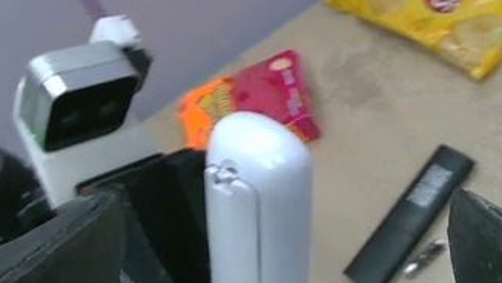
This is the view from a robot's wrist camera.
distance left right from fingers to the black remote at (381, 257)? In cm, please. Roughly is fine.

right: 8 cm

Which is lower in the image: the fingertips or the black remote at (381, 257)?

the black remote at (381, 257)

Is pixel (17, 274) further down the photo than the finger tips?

yes

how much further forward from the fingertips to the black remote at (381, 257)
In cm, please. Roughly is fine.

about 17 cm

